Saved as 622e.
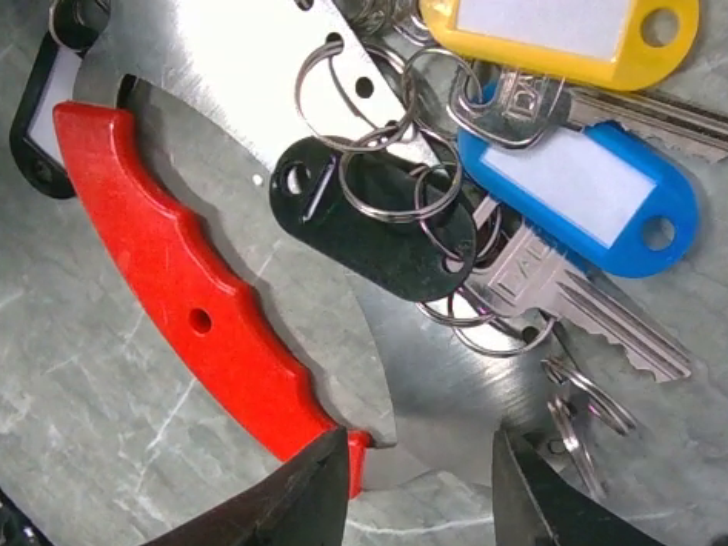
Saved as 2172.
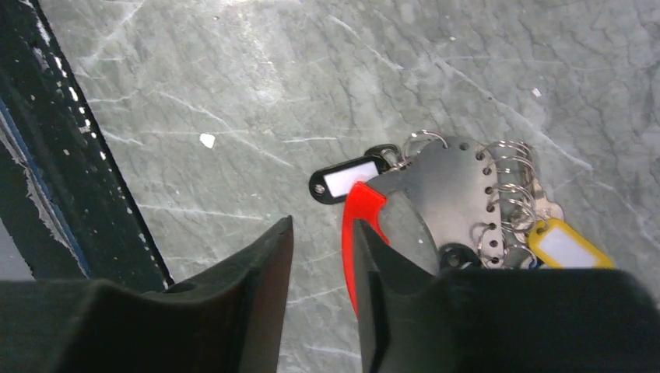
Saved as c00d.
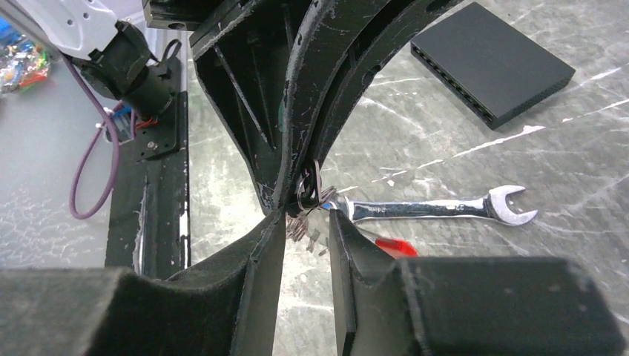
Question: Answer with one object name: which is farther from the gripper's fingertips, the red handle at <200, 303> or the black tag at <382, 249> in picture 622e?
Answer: the red handle

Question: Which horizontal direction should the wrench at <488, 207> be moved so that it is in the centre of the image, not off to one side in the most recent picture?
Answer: left

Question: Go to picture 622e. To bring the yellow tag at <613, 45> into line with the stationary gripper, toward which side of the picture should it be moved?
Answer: left

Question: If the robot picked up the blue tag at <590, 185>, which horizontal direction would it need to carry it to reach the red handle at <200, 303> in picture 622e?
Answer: left

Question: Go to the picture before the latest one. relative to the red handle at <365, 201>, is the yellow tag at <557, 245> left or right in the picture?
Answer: right

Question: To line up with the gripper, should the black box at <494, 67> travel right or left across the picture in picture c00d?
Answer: left

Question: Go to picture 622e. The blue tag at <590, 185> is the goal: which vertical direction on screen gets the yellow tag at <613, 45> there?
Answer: down

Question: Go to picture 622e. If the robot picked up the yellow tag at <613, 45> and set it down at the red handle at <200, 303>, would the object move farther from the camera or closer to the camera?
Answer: farther

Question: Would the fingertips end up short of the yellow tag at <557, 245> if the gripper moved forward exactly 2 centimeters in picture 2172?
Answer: no

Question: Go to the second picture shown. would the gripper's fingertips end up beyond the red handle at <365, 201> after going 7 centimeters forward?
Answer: yes

